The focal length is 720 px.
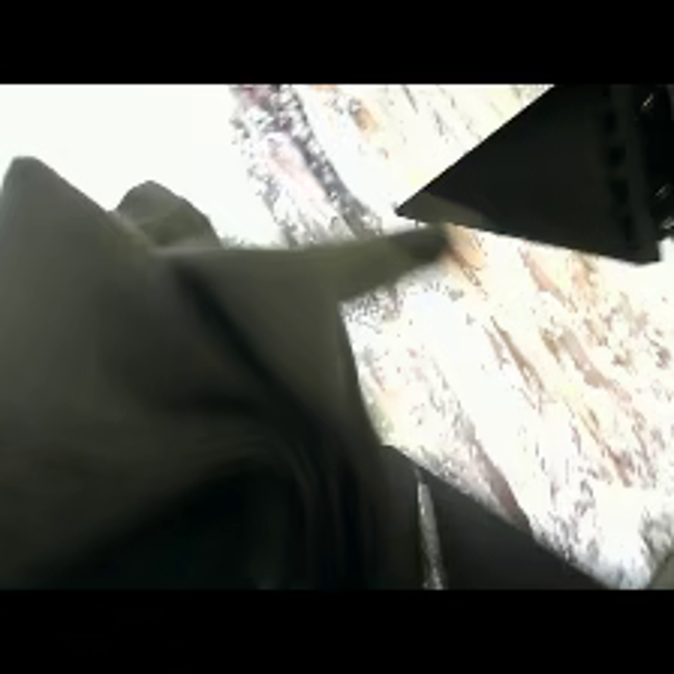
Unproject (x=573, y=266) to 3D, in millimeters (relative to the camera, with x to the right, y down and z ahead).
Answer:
(198, -63, 552)

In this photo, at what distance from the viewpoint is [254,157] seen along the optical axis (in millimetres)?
430

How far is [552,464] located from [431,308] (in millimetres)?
123

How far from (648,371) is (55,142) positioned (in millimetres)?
440

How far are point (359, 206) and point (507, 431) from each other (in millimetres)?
168

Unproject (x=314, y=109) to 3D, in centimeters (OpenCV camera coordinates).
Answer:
(0.0, -15.7, 47.5)

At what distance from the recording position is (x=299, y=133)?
45.8 centimetres

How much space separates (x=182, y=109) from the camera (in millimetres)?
417

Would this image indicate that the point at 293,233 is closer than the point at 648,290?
Yes

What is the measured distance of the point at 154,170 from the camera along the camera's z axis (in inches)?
15.36

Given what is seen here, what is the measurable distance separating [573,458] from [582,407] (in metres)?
0.043

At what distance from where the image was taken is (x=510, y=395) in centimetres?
45.8

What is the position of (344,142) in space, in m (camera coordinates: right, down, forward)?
(0.020, -0.136, 0.476)

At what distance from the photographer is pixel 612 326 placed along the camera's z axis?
545 millimetres

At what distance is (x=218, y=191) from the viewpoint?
1.333ft

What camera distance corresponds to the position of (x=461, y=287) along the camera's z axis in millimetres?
476

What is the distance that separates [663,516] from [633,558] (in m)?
0.050

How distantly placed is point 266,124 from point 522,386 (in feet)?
0.762

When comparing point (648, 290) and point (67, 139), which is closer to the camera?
point (67, 139)

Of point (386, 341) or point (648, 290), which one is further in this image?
point (648, 290)

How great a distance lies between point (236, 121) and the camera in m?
0.434
